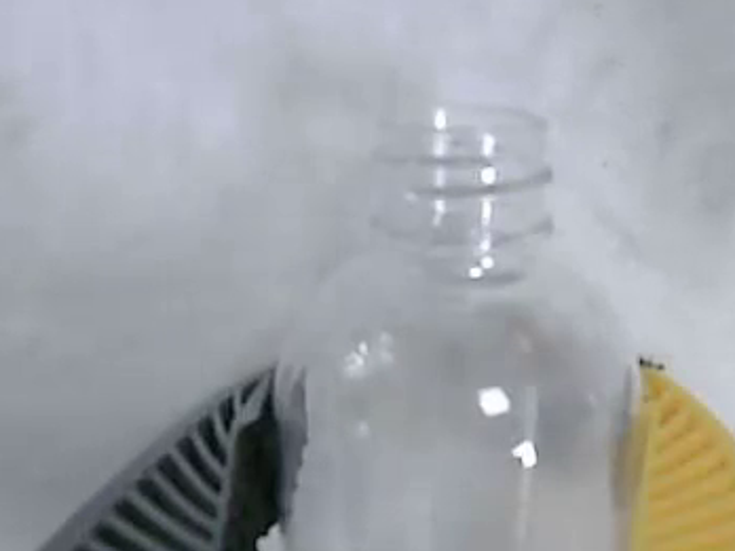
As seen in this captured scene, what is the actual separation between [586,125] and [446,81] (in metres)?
0.019

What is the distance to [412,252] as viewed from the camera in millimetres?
130

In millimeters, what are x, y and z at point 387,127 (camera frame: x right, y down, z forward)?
(3, -19, 125)

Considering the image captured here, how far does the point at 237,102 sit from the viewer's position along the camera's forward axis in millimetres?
126

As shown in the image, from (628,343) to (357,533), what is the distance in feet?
0.157

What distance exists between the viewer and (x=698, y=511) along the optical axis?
0.112 m

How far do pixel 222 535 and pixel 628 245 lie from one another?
0.208ft

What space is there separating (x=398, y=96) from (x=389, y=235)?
0.062ft

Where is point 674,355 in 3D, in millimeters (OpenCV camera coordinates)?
(42, 11, 129)

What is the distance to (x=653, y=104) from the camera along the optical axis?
0.393 ft

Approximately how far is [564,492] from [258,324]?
0.164 feet

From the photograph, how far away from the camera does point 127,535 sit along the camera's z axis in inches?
4.38

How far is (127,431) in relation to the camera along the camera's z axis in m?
0.143

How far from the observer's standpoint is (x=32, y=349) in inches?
5.53

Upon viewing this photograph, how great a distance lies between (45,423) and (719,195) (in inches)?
3.98

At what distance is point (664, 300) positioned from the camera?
127mm

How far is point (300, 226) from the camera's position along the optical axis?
130 mm

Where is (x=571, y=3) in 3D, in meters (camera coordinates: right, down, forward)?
(0.026, -0.034, 0.118)
